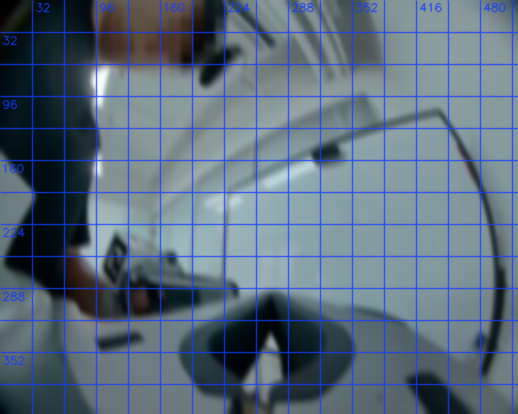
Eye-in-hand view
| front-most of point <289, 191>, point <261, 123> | point <289, 191> |
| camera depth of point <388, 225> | 34.7 centimetres |
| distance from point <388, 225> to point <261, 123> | 158.2 centimetres |
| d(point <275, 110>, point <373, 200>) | 145.9 centimetres |
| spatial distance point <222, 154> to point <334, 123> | 138.9 centimetres |
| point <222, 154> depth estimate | 186.8 centimetres |
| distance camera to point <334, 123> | 96.9 centimetres |
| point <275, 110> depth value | 142.0 centimetres |
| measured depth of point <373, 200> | 39.8 centimetres |
